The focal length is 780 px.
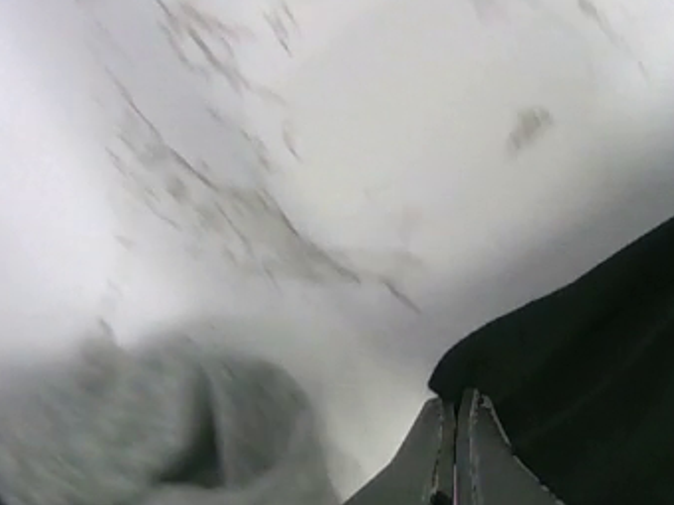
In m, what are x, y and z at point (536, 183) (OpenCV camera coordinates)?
(0.043, -0.015, 0.165)

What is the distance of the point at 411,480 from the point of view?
98 mm

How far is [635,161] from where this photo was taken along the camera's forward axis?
16.0 centimetres

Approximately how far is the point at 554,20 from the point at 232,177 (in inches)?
3.00

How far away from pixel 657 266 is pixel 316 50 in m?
0.088

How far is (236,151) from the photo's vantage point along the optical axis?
0.177 metres

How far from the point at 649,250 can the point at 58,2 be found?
0.137 meters

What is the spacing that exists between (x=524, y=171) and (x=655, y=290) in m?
0.043

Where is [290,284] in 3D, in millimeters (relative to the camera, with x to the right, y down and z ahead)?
(-10, 7, 180)

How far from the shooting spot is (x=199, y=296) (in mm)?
184

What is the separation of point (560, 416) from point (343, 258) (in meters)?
0.065

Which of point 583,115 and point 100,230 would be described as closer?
point 583,115

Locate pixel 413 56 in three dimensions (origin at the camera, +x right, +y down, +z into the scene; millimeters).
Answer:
(16, -41, 166)

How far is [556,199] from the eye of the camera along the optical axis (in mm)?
165

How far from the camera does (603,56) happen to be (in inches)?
6.23

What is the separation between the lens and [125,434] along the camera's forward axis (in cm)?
17.6

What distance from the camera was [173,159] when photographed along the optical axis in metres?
0.180

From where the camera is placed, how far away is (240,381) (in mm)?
169

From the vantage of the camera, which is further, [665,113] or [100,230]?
[100,230]

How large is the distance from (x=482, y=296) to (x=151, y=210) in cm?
7.6

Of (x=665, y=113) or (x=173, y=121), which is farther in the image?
(x=173, y=121)
